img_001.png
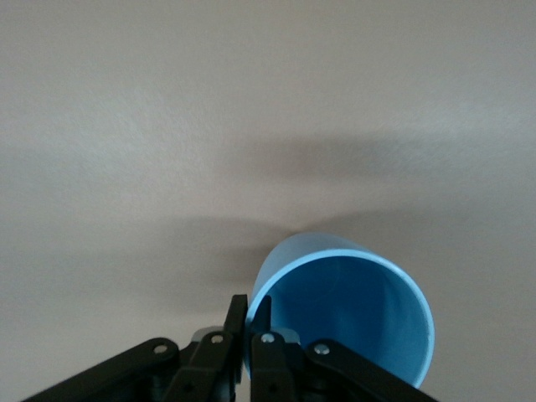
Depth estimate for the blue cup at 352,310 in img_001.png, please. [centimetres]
20.7 centimeters or so.

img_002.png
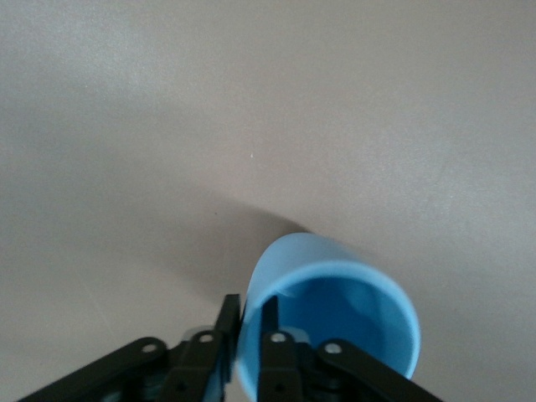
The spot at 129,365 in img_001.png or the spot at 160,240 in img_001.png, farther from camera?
That's the spot at 160,240 in img_001.png.

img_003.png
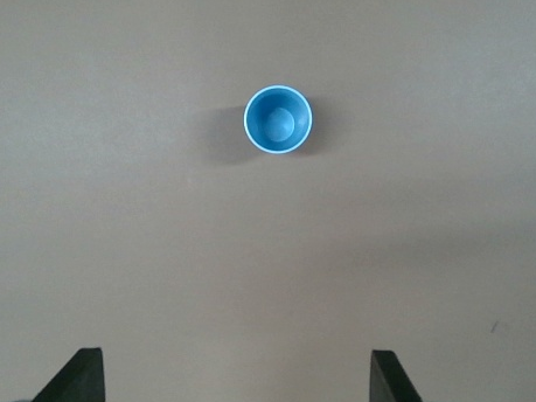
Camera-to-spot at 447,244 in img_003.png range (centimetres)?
I'd say 64.6 centimeters.

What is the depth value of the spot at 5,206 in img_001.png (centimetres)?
It's 23.1 centimeters away.

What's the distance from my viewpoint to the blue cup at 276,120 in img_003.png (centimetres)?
It's roughly 61.1 centimeters from the lens.

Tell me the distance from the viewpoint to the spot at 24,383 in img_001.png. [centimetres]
Maybe 25.3 centimeters.

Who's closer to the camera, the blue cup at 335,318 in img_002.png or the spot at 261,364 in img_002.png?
Should be the spot at 261,364 in img_002.png.

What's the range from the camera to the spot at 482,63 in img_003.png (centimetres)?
About 62.0 centimeters from the camera.

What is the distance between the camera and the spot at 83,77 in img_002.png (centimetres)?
Close to 21.0 centimeters.

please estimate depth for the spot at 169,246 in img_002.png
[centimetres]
That's 22.8 centimeters.

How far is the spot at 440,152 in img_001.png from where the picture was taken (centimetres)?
Looks like 24.0 centimeters.

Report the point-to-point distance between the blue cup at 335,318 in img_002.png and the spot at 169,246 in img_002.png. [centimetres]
Around 12.3 centimeters.

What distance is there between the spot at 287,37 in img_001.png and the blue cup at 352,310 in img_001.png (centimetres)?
Somewhere around 18.9 centimeters.

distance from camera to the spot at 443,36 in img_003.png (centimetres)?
Maybe 61.6 centimeters.

